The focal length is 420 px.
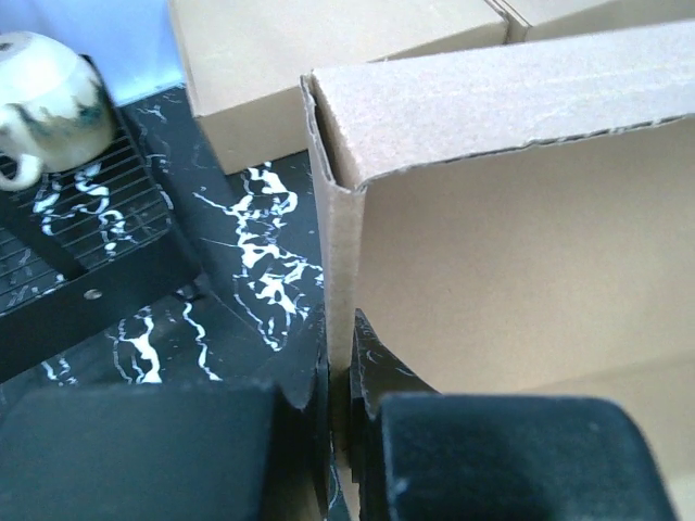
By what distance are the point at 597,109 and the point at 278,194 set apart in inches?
11.23

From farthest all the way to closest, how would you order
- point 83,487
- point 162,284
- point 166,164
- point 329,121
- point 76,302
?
point 166,164 > point 162,284 > point 76,302 > point 329,121 > point 83,487

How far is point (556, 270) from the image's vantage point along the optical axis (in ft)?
0.61

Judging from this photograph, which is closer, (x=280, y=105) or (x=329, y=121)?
(x=329, y=121)

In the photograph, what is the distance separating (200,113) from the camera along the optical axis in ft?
1.04

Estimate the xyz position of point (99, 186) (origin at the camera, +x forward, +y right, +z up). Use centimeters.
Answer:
(37.5, -22.3, 7.0)

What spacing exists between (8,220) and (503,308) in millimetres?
236

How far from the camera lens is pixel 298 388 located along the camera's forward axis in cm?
8.0

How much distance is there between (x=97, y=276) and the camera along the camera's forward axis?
246 millimetres

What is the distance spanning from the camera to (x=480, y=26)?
33.5 centimetres

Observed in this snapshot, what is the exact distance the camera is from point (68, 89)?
0.33 metres

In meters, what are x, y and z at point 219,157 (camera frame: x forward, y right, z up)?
(0.350, -0.107, 0.088)

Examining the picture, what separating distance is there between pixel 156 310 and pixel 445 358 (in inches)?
8.45

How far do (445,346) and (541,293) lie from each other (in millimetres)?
49

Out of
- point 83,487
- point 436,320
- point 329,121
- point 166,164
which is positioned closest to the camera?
point 83,487

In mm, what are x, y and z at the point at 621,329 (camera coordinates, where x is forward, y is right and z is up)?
(216, 140, -33)

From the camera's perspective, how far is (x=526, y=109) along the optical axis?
0.289 feet

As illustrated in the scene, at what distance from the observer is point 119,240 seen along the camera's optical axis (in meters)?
0.34

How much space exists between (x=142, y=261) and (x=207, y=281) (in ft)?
0.20

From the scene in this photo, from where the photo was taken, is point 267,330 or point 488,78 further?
point 267,330

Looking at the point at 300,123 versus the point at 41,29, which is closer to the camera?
the point at 300,123

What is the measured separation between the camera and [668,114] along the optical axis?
8.4cm

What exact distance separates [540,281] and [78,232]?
0.35m
